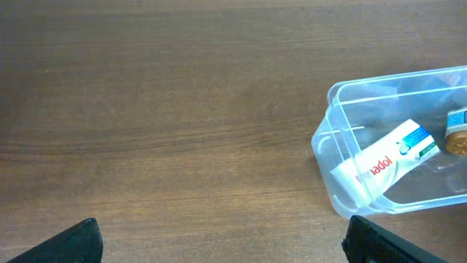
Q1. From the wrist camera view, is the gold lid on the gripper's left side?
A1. No

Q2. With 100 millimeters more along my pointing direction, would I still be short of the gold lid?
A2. Yes

